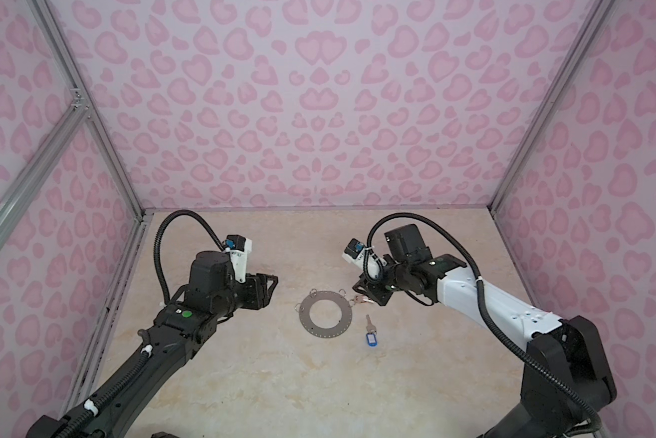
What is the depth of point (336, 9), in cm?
82.6
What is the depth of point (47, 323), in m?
0.841
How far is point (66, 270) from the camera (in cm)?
90.8
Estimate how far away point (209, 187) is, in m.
1.196
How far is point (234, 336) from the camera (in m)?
0.953
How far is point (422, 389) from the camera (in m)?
0.861
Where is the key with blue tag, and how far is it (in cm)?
(371, 340), 92.9 cm
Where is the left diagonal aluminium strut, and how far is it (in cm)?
(76, 112), 90.1 cm
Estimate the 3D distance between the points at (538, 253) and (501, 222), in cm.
19.9
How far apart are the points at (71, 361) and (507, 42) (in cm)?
129.6
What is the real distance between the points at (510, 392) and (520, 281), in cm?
35.5
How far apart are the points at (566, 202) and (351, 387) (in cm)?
71.7
